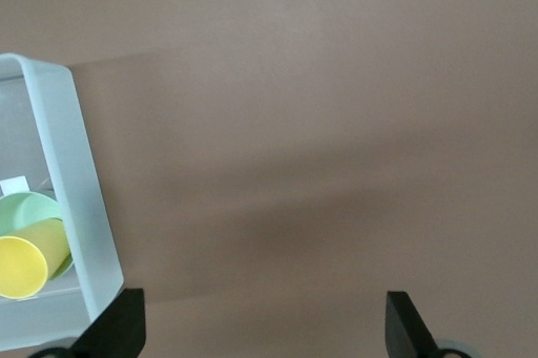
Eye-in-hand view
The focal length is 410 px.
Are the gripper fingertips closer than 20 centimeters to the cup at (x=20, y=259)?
no
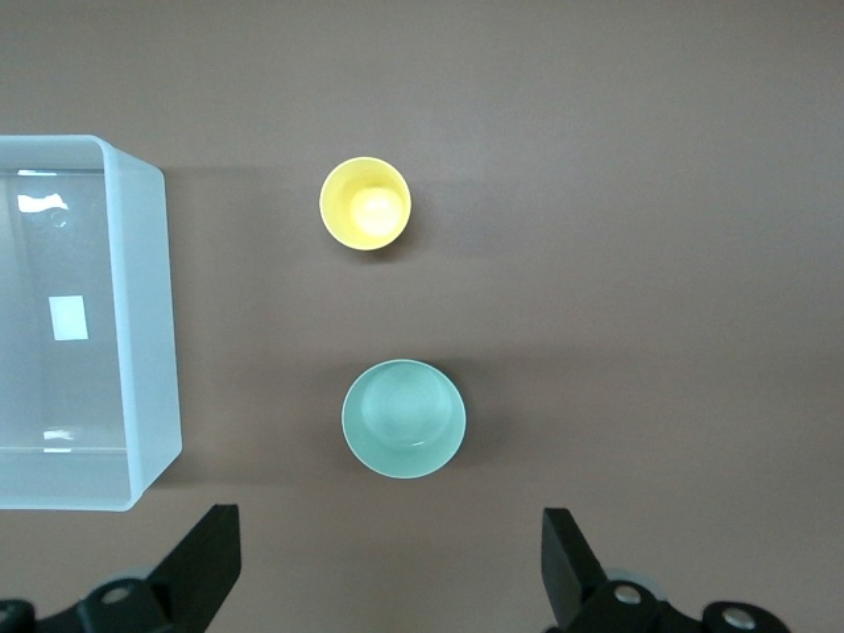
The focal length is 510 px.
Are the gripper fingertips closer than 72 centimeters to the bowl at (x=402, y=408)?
yes
